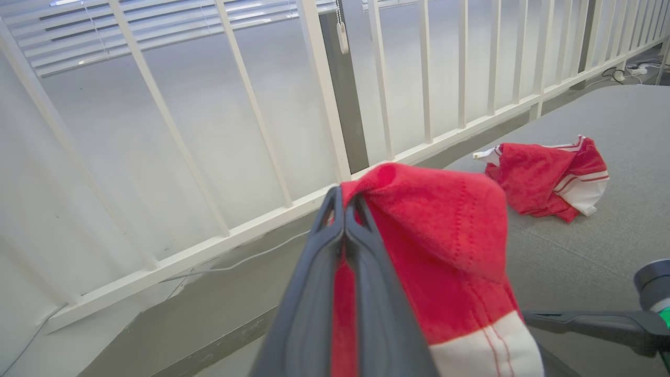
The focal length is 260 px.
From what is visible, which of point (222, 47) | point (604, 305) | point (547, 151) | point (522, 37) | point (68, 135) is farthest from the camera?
point (522, 37)

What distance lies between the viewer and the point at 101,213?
69.3cm

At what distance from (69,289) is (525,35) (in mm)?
1873

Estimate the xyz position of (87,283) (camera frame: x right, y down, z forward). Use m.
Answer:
(-0.664, 0.279, 0.649)

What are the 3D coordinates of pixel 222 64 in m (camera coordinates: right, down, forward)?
(-0.355, -0.368, 0.802)

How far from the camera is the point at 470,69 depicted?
1.07 m

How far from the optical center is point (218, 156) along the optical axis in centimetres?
88.7

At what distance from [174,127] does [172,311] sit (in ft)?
1.88

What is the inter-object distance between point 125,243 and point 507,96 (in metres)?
1.70

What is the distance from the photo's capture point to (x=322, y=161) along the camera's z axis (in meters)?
1.10

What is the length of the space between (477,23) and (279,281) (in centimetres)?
122.4

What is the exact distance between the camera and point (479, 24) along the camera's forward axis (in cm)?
100.5

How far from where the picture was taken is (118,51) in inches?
21.88

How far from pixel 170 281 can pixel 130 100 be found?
590 millimetres

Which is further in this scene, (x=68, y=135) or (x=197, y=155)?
(x=197, y=155)

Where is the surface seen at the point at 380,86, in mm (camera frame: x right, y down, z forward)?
(149, -303, 823)

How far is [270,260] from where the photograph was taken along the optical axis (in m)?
0.88

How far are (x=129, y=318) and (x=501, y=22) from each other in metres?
1.77

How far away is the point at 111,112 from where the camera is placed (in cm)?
70.0

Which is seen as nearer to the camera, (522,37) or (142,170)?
(142,170)

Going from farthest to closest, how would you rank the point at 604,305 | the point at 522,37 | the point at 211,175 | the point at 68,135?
the point at 522,37 → the point at 211,175 → the point at 68,135 → the point at 604,305

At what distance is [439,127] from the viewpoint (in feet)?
3.64

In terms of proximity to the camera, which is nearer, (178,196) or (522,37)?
(178,196)
